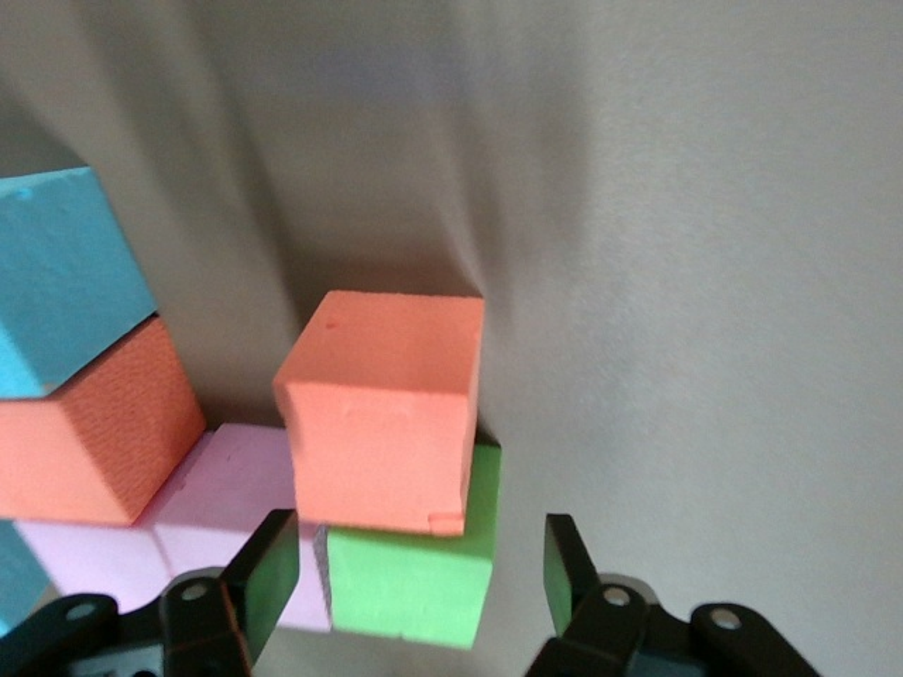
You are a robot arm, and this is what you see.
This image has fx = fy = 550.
whats the distance gripper tips -> the light blue block near column 74, row 288
Answer in inches.
5.8 in

Up or down relative to the camera picture to get the arm pointing at the green block near column 405, row 586?
down

Tell me if the tool tip is pointed at the pale pink block near column 240, row 480 with no more than 2 in of miss. Reply YES or NO.
NO

Please give the horizontal and the vertical move that line up the jaws with the orange block near column 89, row 450. Answer in inches.
left: 4.7 in / up: 0.9 in

